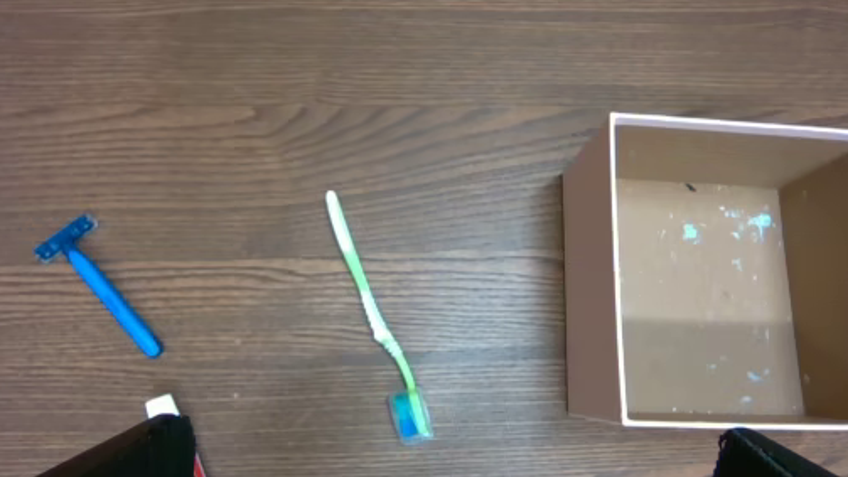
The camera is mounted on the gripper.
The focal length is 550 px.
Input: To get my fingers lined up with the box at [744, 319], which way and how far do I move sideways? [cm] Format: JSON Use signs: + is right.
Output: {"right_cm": 22.5}
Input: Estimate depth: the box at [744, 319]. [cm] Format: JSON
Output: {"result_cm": 41.9}
